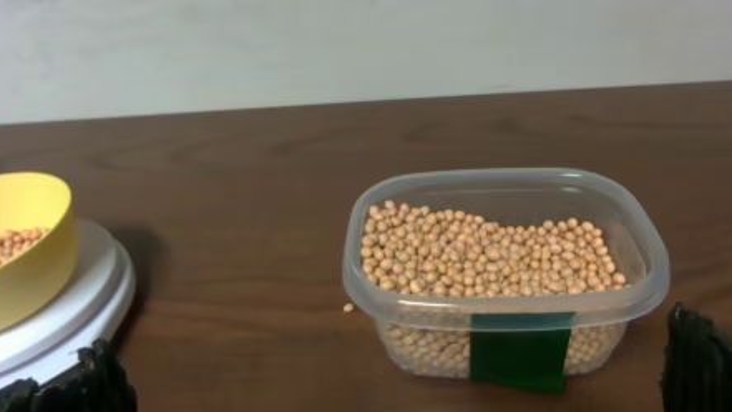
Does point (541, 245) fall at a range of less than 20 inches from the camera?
yes
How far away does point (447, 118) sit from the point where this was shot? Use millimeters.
Maybe 564 millimeters.
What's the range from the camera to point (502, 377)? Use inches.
Its depth is about 11.1 inches.
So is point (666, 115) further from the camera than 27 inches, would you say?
no
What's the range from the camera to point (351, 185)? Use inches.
Close to 18.7 inches.
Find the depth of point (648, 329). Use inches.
12.3 inches from the camera.
